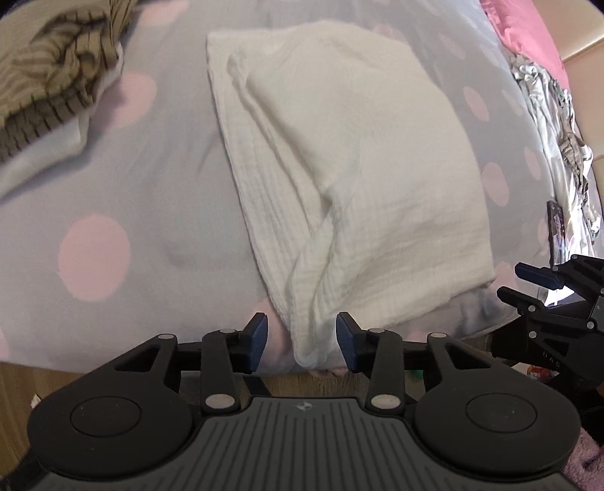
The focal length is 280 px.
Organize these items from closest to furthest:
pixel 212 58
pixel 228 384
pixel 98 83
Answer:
pixel 228 384 → pixel 98 83 → pixel 212 58

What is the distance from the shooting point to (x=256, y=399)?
2.44 inches

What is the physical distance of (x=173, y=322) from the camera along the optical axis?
0.202m

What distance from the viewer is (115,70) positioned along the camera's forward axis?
181 millimetres

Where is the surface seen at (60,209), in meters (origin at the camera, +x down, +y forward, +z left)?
(-0.041, 0.178, 0.211)

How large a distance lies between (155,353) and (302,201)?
0.542ft

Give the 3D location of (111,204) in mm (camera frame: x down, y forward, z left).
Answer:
(-43, 194, 159)

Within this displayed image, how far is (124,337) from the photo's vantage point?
0.620 ft

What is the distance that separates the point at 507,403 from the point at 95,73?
0.957ft

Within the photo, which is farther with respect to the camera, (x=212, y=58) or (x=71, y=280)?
(x=212, y=58)

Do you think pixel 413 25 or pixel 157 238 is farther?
pixel 413 25

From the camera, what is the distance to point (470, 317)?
30.4 centimetres

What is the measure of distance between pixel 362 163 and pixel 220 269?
141 millimetres

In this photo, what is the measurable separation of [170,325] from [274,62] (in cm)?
25.9

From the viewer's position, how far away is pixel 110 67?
155 mm

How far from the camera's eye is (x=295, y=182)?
0.224 m

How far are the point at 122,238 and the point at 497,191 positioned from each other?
47.3 cm

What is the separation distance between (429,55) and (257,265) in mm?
437

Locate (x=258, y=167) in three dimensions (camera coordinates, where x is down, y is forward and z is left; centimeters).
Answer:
(-7.4, 22.9, 3.7)

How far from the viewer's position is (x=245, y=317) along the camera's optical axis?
217 mm

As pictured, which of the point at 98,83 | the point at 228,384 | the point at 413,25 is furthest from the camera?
the point at 413,25

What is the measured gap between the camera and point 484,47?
1.495 ft

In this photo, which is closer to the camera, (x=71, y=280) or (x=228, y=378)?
(x=228, y=378)
